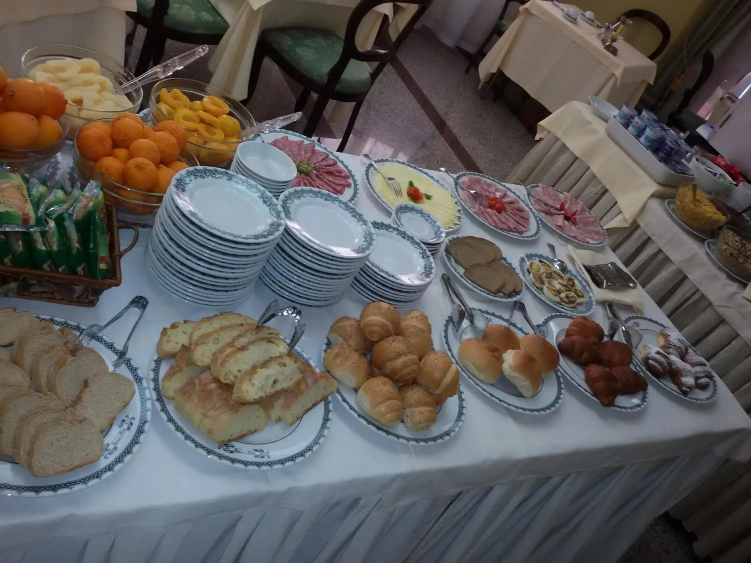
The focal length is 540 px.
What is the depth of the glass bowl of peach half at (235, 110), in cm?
98.9
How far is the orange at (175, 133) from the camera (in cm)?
88.8
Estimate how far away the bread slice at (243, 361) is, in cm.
69.3
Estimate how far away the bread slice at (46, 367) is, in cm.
60.4
